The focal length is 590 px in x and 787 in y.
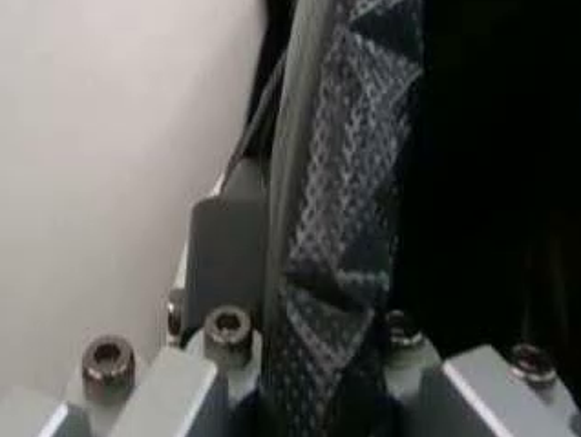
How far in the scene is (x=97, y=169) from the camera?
1.085ft

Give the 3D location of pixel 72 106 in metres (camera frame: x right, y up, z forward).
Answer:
(-0.121, 0.046, 0.314)

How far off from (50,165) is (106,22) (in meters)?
0.068

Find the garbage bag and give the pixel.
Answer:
[375,163]

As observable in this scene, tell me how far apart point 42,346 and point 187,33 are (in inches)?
6.55

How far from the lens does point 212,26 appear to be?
13.20 inches

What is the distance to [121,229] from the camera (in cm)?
34.8

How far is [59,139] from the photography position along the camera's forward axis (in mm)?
316

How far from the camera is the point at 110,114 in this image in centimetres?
32.5

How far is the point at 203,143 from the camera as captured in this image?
0.355 metres

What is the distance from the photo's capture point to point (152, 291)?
1.211 ft

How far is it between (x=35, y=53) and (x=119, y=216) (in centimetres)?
8.6

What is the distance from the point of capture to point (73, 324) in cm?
35.3

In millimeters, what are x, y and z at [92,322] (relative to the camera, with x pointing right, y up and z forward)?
(-123, -49, 357)
